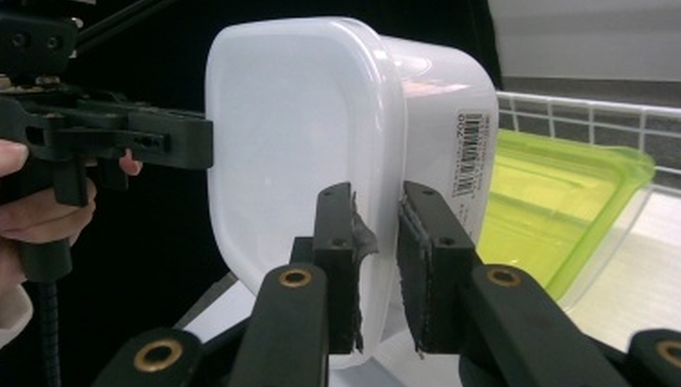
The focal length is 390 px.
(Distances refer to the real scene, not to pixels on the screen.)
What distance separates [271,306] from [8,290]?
0.857ft

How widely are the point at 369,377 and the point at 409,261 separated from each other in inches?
15.11

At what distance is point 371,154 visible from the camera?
0.097 meters

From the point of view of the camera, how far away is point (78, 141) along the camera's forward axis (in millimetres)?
174

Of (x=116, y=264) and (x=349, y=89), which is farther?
(x=116, y=264)

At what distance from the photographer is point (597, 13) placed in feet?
4.620

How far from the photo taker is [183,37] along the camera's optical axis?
99.0 cm

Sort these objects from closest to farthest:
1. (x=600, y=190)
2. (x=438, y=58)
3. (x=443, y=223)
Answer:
(x=443, y=223), (x=438, y=58), (x=600, y=190)

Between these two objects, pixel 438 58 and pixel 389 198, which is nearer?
pixel 389 198

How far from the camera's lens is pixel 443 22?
1415mm

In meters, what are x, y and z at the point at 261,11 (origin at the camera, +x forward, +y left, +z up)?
(1.082, 0.219, 0.502)

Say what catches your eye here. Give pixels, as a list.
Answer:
- barcode sticker (470, 152)

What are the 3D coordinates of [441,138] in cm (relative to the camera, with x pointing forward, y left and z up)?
(12.7, -3.3, 1.8)

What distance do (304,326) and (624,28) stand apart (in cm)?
178.5

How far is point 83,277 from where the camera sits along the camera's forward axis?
1069mm

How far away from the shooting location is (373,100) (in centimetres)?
9.6

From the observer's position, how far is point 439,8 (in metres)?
1.387
